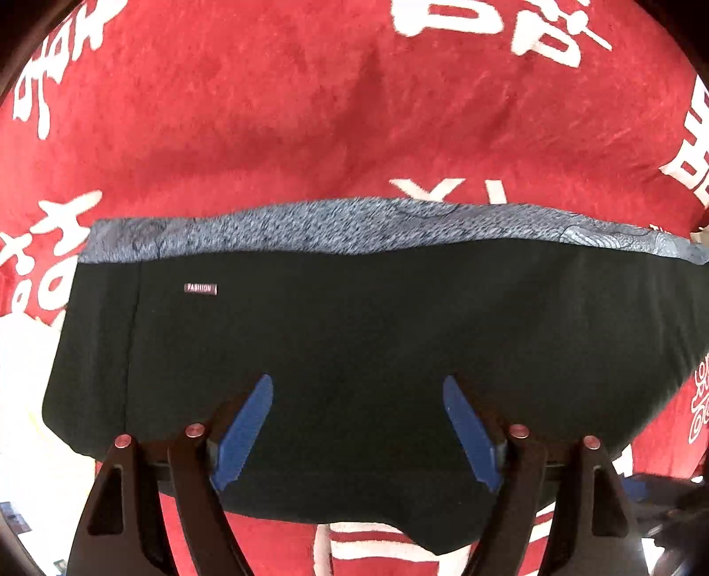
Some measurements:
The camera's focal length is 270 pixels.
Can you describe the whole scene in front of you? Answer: A dark, nearly black piece of fabric or clothing with a grey patterned band along its top edge lies on a red cloth printed with white characters. My two gripper fingers, which have blue pads, are spread open over its lower part. Something white is partly visible at the lower left.
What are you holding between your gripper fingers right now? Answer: Nothing
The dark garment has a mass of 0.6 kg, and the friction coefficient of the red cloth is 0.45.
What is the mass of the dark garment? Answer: The dark garment has a mass of 0.6 kg.
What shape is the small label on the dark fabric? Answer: Rectangular
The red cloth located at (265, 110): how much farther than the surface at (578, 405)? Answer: About 0.025 metres
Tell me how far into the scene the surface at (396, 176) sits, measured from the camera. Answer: About 0.227 metres
